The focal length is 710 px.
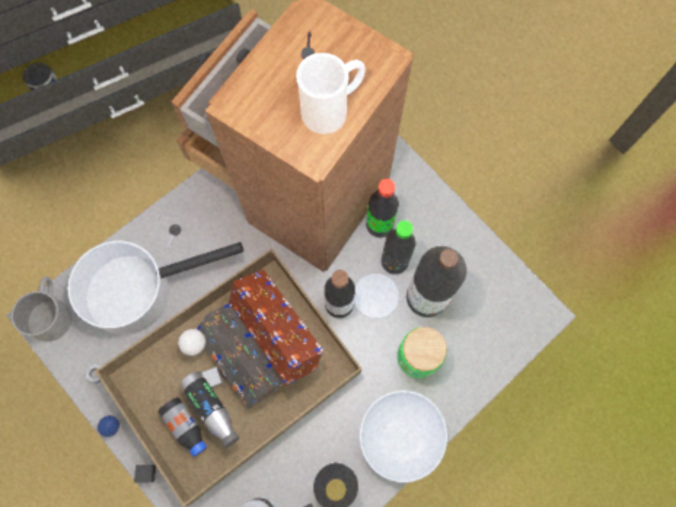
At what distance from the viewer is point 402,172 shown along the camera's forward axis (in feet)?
5.143

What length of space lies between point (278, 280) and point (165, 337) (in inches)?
9.88

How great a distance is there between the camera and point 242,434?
1417mm

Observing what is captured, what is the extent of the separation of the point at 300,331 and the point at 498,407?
0.922 metres

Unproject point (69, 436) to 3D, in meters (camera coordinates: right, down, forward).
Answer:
(-0.724, 0.493, 2.013)

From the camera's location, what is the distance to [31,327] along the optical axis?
1.472 meters

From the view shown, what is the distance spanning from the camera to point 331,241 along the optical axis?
4.417ft

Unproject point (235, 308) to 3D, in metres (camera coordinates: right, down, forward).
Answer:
(-0.197, 0.105, 1.405)

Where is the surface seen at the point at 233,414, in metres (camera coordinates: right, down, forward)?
(-0.202, 0.313, 1.427)

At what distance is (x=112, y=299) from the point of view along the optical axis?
58.54 inches

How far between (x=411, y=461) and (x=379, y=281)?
362mm

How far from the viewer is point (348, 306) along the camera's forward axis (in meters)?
1.393

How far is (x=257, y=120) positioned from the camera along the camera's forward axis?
1.029 metres

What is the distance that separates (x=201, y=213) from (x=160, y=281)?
0.638 feet

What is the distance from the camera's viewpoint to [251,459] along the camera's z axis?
140.7 centimetres

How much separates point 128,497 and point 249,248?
877 millimetres

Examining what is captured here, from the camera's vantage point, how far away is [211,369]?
55.86 inches

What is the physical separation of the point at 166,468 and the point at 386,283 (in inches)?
21.71
